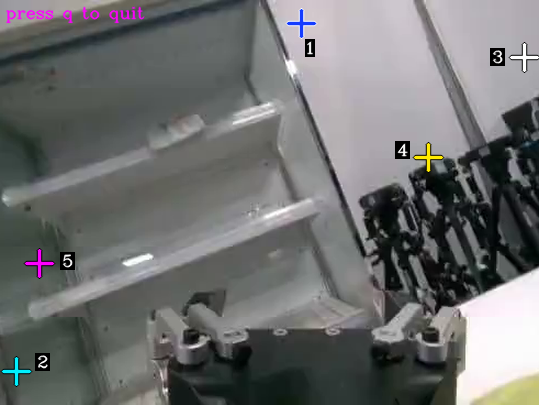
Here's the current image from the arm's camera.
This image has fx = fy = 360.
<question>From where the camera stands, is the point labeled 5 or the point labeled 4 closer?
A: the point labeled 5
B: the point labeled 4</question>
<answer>A</answer>
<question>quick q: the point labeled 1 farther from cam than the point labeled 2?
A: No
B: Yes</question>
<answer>B</answer>
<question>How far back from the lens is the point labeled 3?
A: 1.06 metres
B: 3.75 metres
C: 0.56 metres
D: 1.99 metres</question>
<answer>D</answer>
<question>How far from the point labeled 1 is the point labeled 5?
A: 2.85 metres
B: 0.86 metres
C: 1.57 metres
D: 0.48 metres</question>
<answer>C</answer>
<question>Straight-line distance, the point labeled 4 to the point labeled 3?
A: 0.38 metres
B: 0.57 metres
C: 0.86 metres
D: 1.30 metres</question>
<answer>C</answer>
